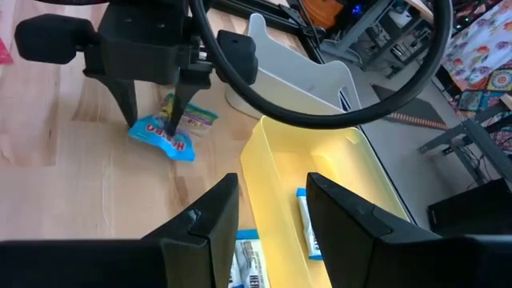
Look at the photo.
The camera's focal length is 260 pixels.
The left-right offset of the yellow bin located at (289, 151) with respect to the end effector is 0.039 m right.
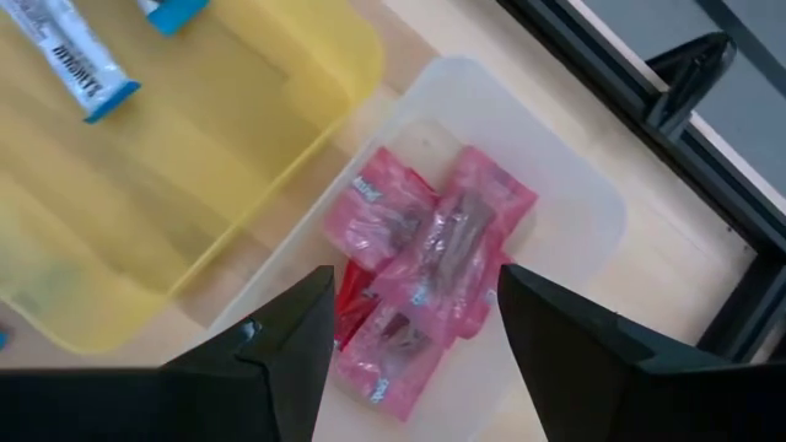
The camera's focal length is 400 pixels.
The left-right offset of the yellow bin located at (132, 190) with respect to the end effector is 0.156 m left.
